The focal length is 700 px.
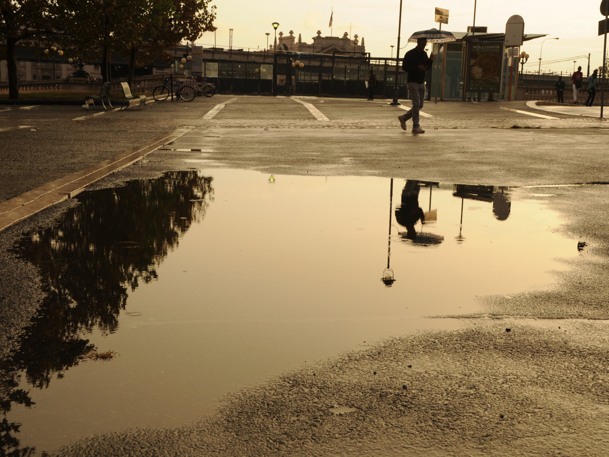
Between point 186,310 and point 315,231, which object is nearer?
point 186,310

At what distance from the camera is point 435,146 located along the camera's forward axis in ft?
40.5

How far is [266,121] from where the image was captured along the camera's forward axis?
19216 millimetres

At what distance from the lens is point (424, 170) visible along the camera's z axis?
29.1 ft

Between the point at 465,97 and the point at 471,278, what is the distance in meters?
33.6

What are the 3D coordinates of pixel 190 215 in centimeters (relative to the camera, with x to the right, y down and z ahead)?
(-92, -10, 567)

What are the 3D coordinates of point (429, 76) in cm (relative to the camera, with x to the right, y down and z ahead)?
(667, -815, 3768)

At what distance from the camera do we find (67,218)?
5454 millimetres

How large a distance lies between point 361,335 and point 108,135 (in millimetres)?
11860

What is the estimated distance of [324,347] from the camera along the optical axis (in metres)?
2.89

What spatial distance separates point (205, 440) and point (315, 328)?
41.1 inches

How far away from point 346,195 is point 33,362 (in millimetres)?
4428

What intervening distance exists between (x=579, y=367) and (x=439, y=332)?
0.60m

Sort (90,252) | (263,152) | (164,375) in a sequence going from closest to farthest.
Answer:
(164,375) → (90,252) → (263,152)

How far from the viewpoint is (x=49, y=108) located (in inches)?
948

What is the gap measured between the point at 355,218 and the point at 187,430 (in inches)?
142

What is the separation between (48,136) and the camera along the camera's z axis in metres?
13.3

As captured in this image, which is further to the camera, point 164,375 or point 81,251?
point 81,251

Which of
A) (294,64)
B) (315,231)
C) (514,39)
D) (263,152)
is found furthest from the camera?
(294,64)

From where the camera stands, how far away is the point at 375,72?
57.6 m

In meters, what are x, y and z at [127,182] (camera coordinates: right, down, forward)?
(-1.85, -0.48, 7.39)

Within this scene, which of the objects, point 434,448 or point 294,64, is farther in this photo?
point 294,64

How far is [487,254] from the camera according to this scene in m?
4.53
